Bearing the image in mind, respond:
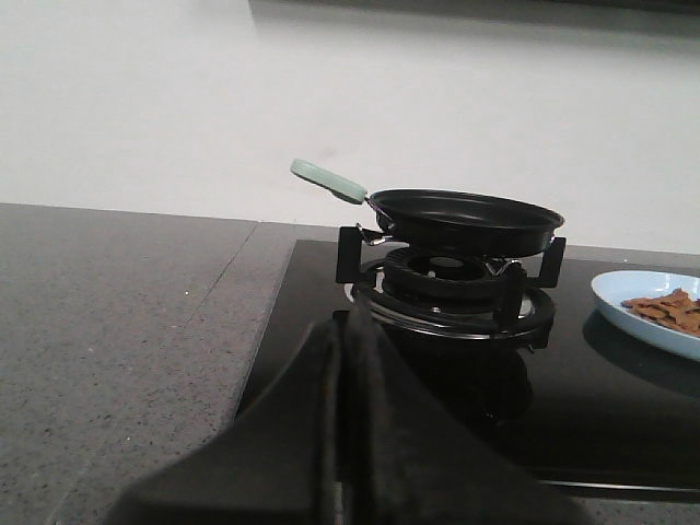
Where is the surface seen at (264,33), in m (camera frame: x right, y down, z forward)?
(-0.111, -0.262, 0.689)

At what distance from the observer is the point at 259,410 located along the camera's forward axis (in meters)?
0.081

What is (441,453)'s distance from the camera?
0.226ft

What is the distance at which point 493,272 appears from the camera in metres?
0.399

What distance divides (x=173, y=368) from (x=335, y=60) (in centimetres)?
48.3

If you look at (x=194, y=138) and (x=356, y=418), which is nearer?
(x=356, y=418)

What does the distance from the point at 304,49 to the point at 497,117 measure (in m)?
0.269

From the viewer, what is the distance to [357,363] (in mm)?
105

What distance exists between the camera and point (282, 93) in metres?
0.709

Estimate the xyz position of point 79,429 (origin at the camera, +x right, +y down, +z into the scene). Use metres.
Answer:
(-0.139, 0.098, 0.277)

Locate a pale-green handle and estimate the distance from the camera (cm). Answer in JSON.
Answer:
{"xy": [327, 181], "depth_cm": 40.3}

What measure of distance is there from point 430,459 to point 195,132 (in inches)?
27.96

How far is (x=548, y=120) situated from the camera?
2.360 ft

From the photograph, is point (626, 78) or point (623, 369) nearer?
point (623, 369)

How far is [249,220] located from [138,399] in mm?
462

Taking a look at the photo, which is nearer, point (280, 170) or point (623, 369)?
point (623, 369)

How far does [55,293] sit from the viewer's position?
448 mm

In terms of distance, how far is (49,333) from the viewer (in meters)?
0.379
